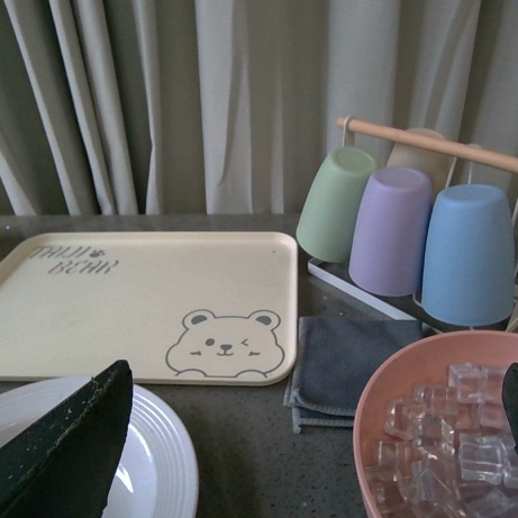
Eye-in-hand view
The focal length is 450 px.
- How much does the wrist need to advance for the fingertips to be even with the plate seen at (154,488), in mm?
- 110 mm
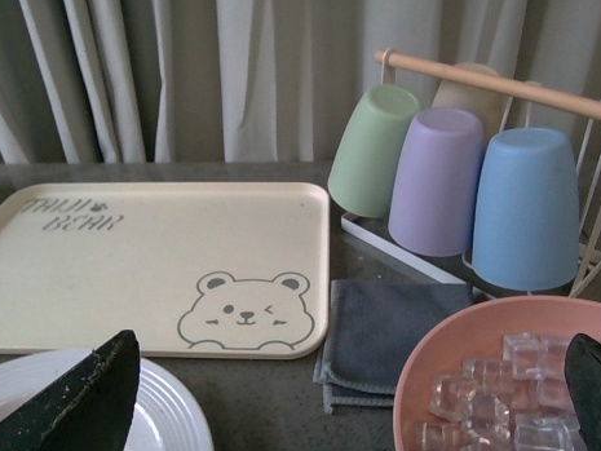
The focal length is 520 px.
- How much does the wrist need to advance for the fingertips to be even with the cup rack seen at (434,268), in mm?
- 307 mm
